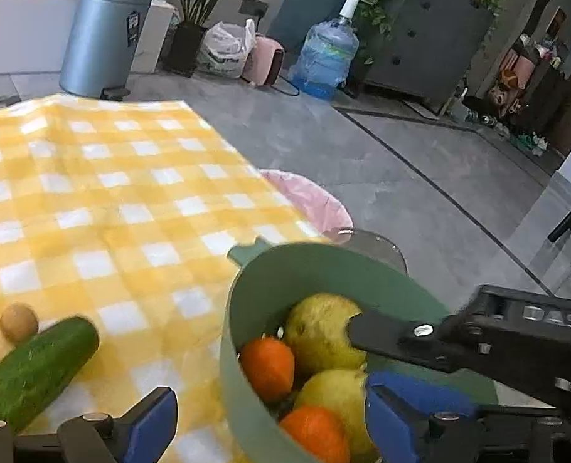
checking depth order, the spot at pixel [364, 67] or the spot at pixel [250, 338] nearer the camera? spot at pixel [250, 338]
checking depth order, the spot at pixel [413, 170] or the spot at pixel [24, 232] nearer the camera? spot at pixel [24, 232]
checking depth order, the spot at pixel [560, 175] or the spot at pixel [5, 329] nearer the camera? spot at pixel [5, 329]
